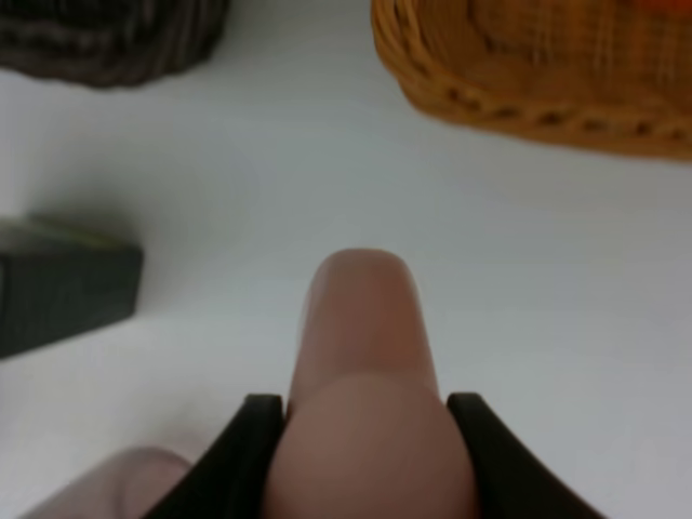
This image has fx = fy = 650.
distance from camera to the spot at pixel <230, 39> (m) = 0.295
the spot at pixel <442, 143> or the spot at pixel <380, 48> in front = spot at pixel <380, 48>
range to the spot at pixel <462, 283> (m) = 0.287
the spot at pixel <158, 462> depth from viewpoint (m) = 0.293
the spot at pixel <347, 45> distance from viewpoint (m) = 0.288
